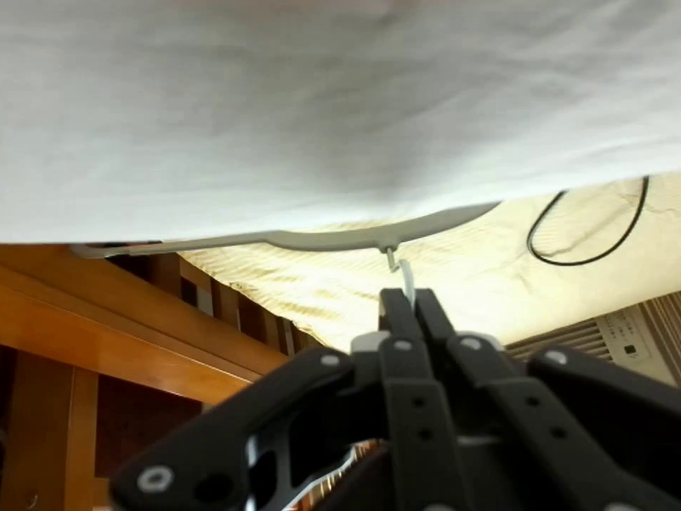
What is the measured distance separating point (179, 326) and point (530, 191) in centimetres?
33.2

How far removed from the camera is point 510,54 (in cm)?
9.7

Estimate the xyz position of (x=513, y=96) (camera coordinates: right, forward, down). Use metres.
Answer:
(0.035, 0.108, -0.032)

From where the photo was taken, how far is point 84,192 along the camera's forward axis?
0.376ft

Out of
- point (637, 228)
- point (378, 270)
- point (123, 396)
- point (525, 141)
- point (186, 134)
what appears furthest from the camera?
point (637, 228)

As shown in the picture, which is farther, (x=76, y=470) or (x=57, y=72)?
(x=76, y=470)

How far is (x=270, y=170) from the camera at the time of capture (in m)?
0.12

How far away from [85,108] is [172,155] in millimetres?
20

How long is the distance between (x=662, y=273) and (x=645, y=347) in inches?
9.12

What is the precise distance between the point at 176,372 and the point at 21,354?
11.8 centimetres

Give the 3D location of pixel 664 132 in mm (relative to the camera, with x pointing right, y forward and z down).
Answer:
(79, 132, -30)

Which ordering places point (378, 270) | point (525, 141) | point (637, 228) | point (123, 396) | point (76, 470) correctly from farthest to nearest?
1. point (637, 228)
2. point (378, 270)
3. point (123, 396)
4. point (76, 470)
5. point (525, 141)

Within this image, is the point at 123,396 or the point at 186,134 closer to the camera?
the point at 186,134

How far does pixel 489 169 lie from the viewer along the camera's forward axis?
0.14m

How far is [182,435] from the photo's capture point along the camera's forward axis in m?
0.09

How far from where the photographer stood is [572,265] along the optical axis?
63.4cm

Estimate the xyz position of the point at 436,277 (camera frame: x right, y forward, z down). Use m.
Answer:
(0.105, 0.576, 0.025)

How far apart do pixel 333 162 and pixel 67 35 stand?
60 mm

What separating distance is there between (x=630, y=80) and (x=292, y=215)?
0.08 meters

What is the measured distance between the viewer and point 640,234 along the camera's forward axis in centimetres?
60.9

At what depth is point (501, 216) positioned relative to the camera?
505 millimetres

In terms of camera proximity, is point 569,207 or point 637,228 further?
point 637,228

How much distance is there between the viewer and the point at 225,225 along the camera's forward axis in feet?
0.47
